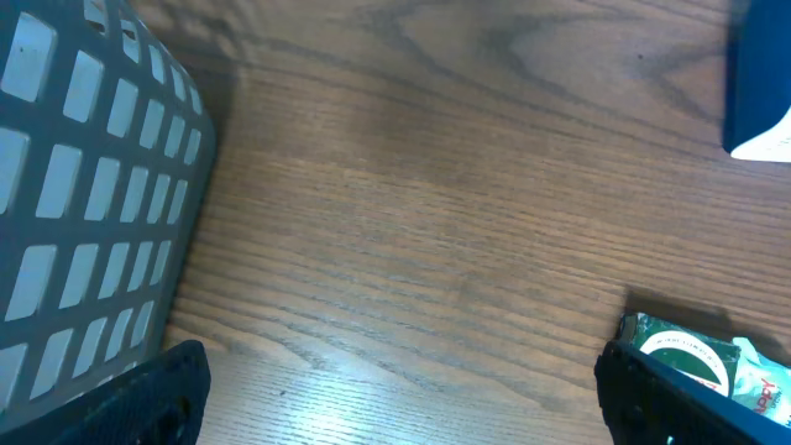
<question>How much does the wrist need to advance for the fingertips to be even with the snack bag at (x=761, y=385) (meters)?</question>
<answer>~0.104 m</answer>
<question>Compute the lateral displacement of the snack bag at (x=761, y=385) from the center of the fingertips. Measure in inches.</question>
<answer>8.7 in right</answer>
